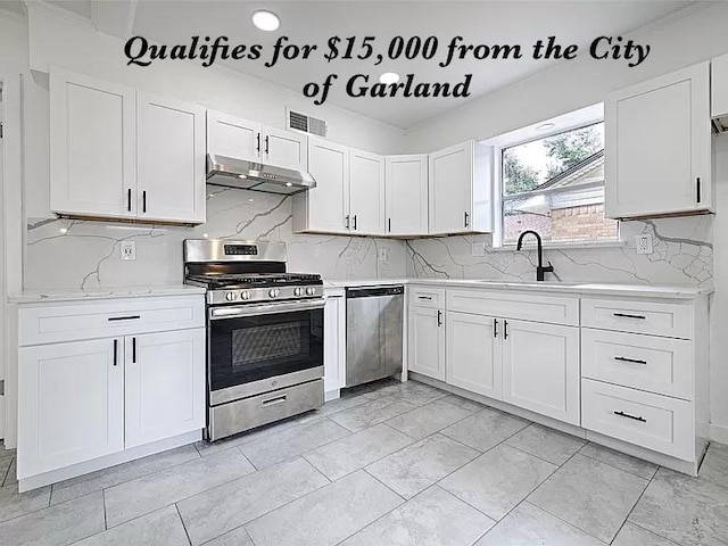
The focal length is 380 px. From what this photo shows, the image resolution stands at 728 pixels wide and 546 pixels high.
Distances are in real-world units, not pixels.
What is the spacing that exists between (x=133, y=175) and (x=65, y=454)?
5.07 ft

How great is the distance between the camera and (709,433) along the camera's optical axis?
7.35 ft

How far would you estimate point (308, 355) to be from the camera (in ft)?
8.91

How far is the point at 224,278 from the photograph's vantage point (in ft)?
7.98

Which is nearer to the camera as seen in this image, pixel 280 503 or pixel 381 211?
pixel 280 503

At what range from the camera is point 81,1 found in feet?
7.00

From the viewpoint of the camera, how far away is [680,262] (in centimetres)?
233

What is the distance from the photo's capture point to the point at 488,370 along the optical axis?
276 centimetres

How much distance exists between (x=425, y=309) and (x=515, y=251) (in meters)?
0.92

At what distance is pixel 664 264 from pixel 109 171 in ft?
11.3

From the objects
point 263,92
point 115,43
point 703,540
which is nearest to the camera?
point 703,540

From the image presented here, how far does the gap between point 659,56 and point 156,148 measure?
3.25 meters

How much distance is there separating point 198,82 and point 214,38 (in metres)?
0.36

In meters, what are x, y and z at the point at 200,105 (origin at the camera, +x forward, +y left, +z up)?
(2.69, 1.17, 1.20)

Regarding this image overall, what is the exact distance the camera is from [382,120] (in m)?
3.94

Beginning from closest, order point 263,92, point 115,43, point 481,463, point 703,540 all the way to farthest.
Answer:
point 703,540 → point 481,463 → point 115,43 → point 263,92

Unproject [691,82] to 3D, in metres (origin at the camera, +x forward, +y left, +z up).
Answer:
(2.07, -1.80, 1.05)

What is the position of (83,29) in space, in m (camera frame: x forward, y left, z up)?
(2.30, 1.72, 1.49)

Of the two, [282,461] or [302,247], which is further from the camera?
[302,247]

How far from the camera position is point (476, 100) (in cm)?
345

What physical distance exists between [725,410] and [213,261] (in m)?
3.43

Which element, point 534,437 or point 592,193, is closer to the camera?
point 534,437

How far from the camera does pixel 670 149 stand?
7.06 feet
